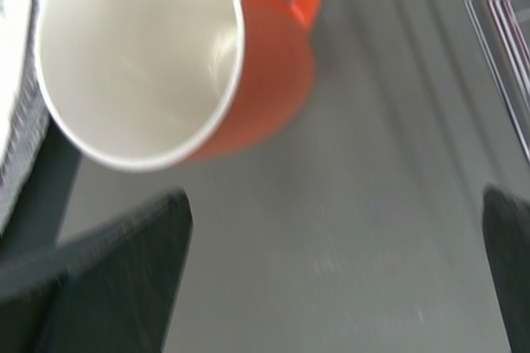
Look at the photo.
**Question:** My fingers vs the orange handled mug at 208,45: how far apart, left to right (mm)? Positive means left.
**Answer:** 65

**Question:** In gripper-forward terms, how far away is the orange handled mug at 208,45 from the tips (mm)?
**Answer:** 121

